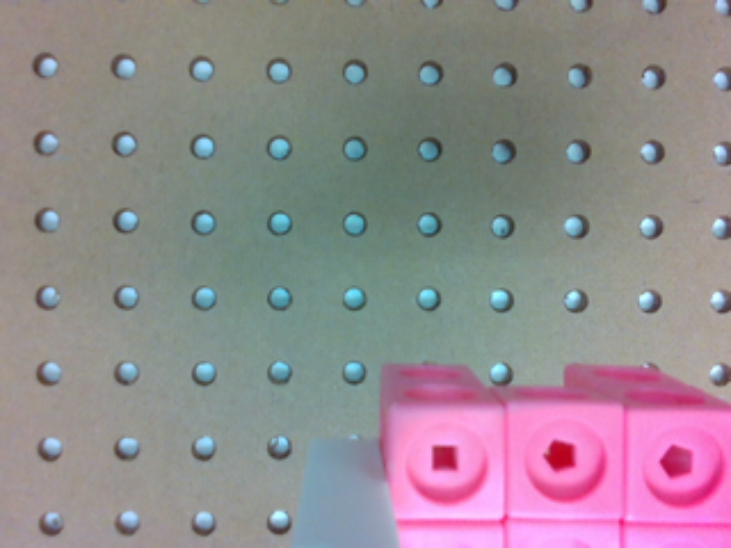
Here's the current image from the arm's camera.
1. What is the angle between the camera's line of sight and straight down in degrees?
3
